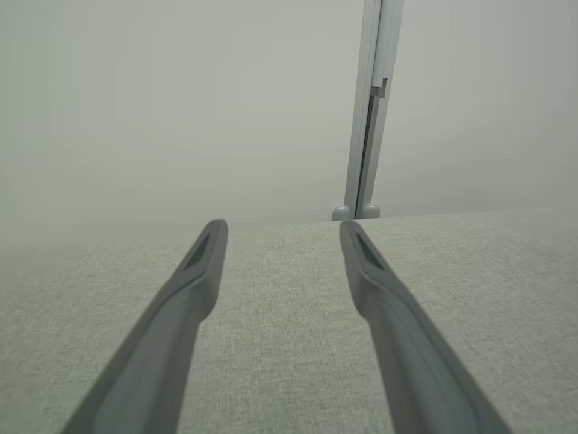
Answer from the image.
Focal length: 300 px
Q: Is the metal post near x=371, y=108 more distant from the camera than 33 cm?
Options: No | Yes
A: Yes
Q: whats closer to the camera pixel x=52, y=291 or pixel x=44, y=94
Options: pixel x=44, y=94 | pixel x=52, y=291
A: pixel x=52, y=291
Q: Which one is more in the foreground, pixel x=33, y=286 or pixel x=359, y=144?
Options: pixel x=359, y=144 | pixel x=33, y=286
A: pixel x=33, y=286
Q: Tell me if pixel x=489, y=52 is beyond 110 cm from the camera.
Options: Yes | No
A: No
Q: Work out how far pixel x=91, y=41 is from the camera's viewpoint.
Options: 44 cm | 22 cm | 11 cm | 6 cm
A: 44 cm
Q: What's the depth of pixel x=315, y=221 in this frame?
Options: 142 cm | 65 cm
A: 65 cm
